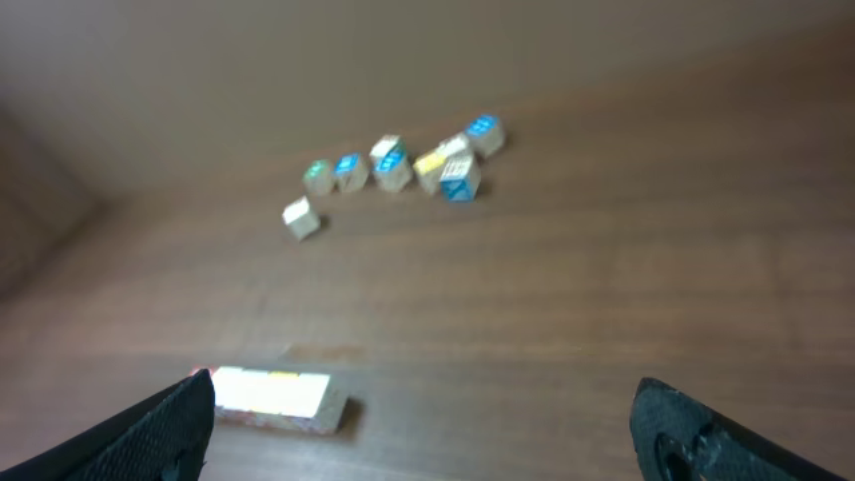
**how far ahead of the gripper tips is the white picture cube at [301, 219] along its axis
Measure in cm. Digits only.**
39.9

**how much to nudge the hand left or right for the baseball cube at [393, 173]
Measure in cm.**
left by 3.8

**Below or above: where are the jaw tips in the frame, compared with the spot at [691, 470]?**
above

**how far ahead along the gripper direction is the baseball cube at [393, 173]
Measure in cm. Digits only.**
42.1

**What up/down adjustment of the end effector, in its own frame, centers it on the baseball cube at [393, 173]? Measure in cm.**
down by 6.9

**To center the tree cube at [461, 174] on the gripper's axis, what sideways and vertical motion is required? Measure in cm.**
right by 3.6 / down by 5.2

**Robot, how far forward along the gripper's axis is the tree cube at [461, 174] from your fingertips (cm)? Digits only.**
35.8

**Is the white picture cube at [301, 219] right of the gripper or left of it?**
left

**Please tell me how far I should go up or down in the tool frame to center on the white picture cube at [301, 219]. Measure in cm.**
down by 11.9

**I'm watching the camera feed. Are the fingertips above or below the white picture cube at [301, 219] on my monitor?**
below

